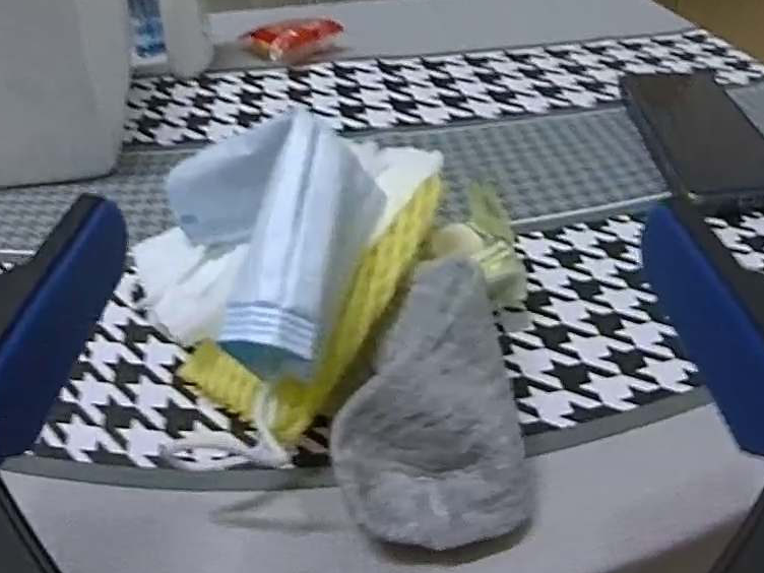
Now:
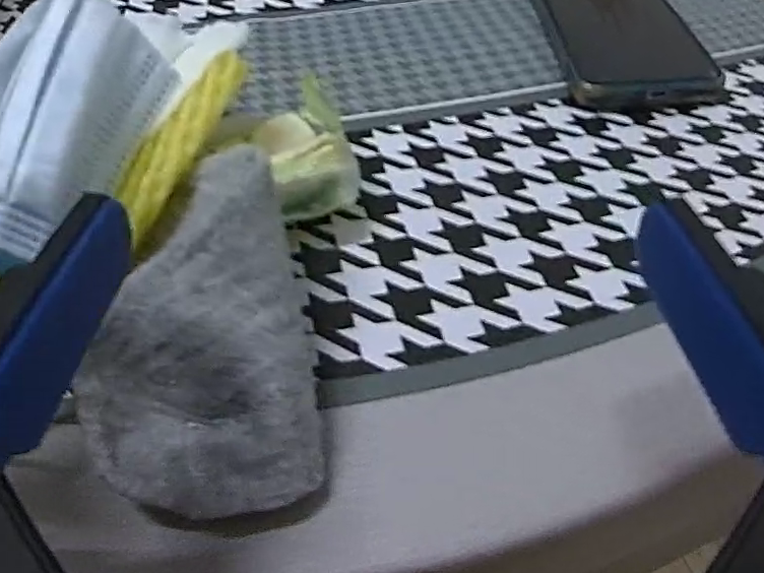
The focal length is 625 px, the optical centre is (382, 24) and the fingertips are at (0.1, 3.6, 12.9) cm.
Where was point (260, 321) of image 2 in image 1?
[489, 392]
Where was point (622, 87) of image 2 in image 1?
[718, 196]
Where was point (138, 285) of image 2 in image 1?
[398, 370]
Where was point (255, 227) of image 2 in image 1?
[481, 320]
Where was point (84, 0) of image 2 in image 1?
[318, 131]
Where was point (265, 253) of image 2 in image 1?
[488, 340]
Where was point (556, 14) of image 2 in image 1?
[656, 131]
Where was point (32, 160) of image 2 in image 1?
[298, 271]
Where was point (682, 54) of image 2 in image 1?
[763, 163]
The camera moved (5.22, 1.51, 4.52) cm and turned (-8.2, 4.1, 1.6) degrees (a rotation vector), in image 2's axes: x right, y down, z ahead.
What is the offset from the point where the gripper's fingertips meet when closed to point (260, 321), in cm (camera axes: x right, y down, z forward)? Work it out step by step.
Match in image 1: (489, 392)
Lens distortion: too large to triangulate
Depth by eye ≈ 13.6 cm
Right of the camera ≈ -2.9 cm
Down from the camera ≈ 7.1 cm
Offset = (right, down, depth) − fingertips = (-2.9, 7.1, 13.6) − (0.1, 3.6, 12.9) = (-3.0, 3.5, 0.7) cm
Between the fingers? no
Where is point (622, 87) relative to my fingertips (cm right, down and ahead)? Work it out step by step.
Match in image 1: (718, 196)
Lens distortion: too large to triangulate
Depth by eye ≈ 26.0 cm
Right of the camera ≈ 10.5 cm
Down from the camera ≈ 2.8 cm
Offset = (right, down, depth) − fingertips = (10.5, 2.8, 26.0) − (0.1, 3.6, 12.9) = (10.4, -0.8, 13.1) cm
Between the fingers? no
